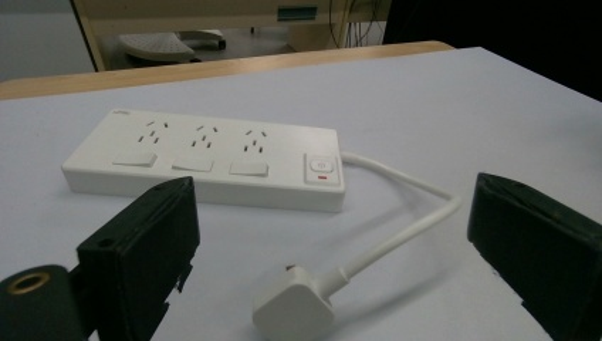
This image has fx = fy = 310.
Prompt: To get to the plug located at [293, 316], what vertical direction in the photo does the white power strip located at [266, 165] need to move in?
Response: Down

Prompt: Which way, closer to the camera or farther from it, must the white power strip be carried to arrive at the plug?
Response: Closer

